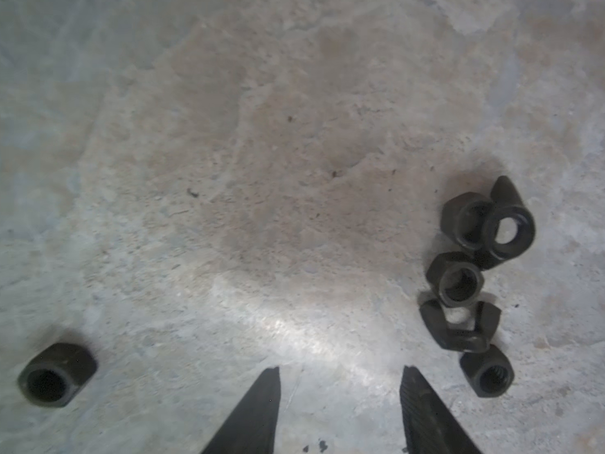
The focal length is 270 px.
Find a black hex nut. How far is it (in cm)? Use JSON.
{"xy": [61, 369], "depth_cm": 11.1}
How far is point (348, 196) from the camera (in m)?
0.117
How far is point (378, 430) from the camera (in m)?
0.145
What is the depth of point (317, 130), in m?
0.111
